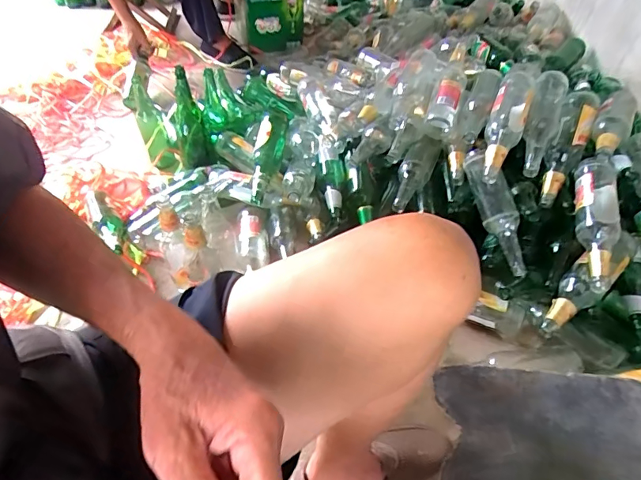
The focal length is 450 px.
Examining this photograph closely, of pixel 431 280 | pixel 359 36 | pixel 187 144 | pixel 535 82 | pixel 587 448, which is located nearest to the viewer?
pixel 431 280

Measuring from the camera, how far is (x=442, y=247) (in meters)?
0.372

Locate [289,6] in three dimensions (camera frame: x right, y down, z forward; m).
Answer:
(-0.130, -0.983, 1.903)

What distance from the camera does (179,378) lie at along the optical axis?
259 mm

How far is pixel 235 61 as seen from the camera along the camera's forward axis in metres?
1.830

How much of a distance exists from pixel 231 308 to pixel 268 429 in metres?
0.150

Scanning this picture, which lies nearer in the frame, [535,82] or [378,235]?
[378,235]

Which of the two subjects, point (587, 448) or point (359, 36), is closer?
point (587, 448)

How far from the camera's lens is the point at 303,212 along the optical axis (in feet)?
3.497

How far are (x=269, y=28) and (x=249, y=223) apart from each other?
1.199 metres

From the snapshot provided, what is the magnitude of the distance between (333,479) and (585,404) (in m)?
0.337

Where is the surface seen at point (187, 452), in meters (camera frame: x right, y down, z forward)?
(-0.071, 0.114, 0.243)

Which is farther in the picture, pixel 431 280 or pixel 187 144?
pixel 187 144

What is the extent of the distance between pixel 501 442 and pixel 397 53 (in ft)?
4.628

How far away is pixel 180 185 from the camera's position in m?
1.188

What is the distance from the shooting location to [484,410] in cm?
50.4

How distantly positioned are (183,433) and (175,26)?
2.374m

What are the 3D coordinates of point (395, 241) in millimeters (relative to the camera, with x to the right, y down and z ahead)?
(62, 2, 376)

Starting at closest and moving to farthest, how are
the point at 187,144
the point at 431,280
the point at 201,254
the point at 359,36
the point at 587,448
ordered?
the point at 431,280 → the point at 587,448 → the point at 201,254 → the point at 187,144 → the point at 359,36

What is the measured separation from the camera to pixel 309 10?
7.776 feet

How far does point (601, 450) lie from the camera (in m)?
0.483

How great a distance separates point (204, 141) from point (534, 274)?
0.901m

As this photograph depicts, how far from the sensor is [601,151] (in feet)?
2.890
